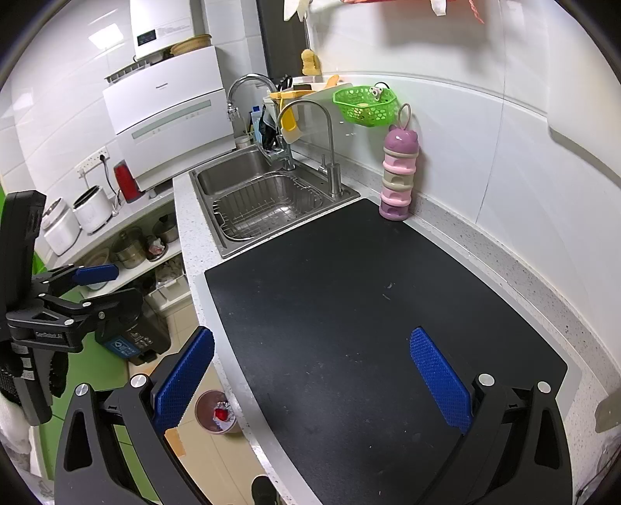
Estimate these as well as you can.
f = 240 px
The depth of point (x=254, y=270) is 0.478m.
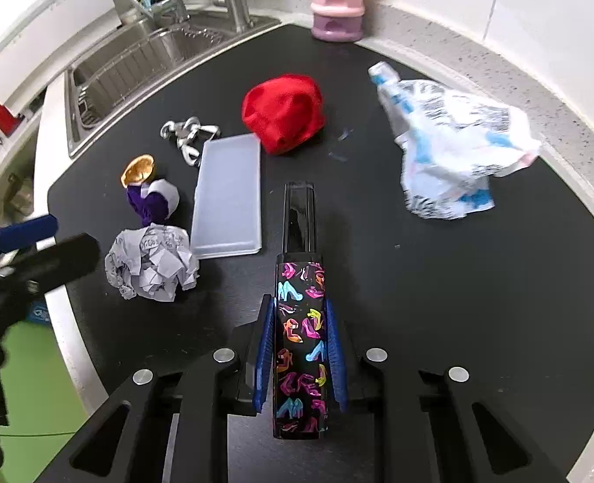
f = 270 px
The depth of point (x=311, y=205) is 0.141m.
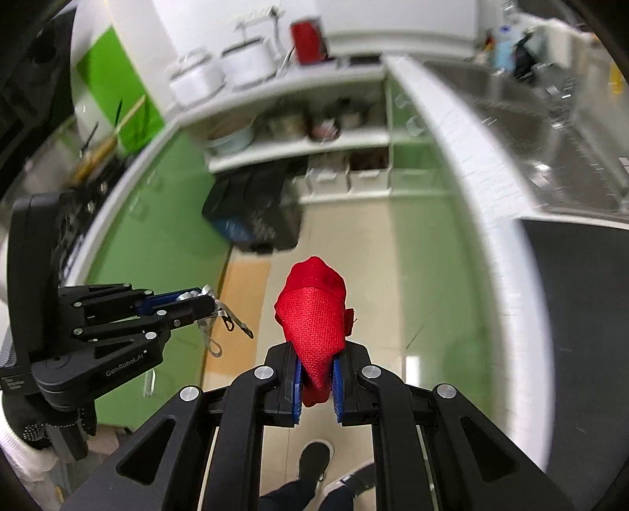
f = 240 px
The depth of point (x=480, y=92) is 0.504m.
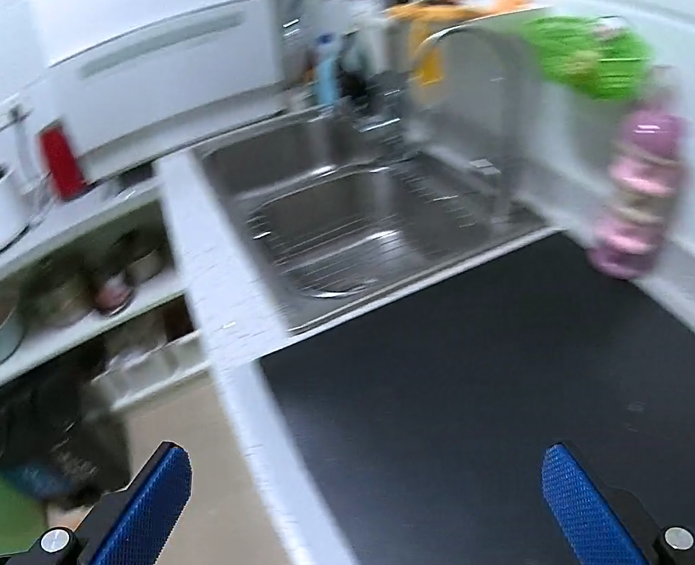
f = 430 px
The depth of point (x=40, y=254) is 0.928m.
